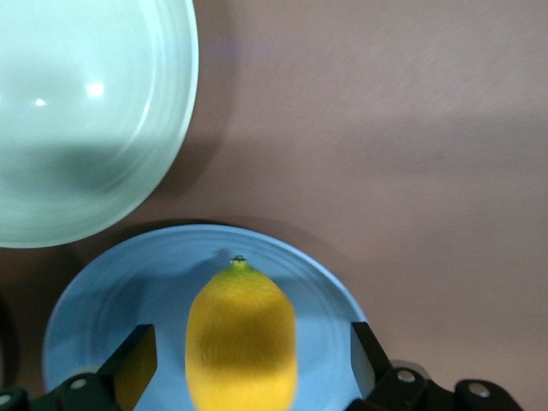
How much should the claw move across and up or down to aim at the lemon at (241, 348)?
Left by 0.5 centimetres, down by 0.4 centimetres.

How much should the claw move across and up or down to aim at the blue plate at (147, 280)?
Left by 6.7 centimetres, up by 1.1 centimetres.

what's the forward distance to the blue plate at (147, 280) from the fingertips along the gripper's axis
3.8 centimetres.

